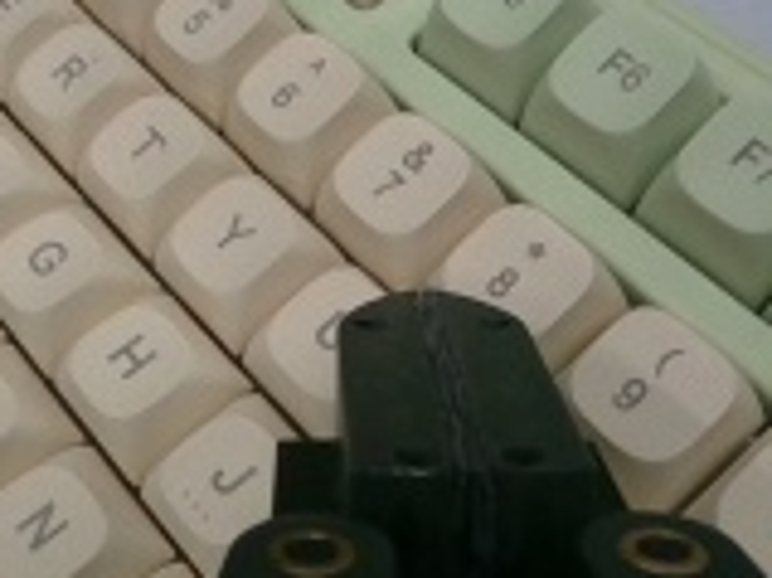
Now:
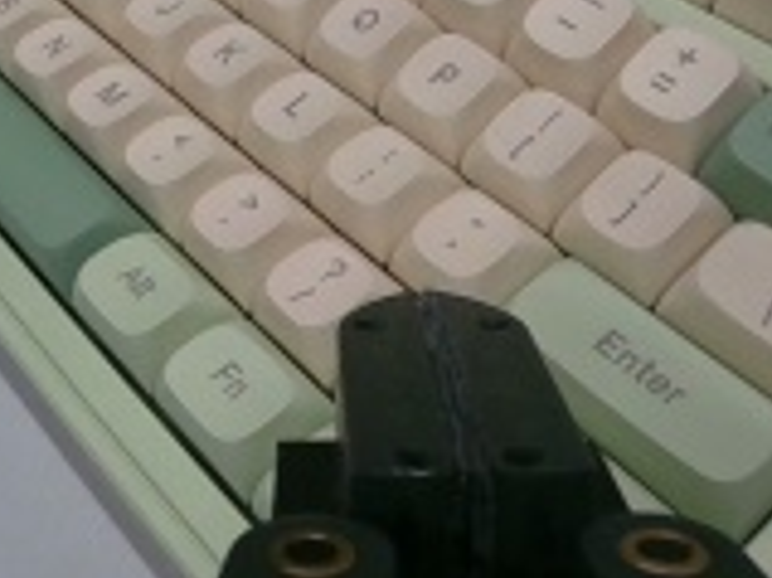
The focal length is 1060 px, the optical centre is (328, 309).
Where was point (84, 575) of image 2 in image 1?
out of view
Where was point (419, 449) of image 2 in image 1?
on the gripper
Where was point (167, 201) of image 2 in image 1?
out of view
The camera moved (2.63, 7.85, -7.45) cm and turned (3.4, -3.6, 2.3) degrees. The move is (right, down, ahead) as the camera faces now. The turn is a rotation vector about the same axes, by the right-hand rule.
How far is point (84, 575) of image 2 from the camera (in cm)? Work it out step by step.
Same point in image 1: out of view, so can't triangulate
Depth by eye: about 16.3 cm
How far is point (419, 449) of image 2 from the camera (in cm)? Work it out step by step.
Same point in image 1: it moves with the camera, so can't triangulate
Depth by eye: about 7.8 cm
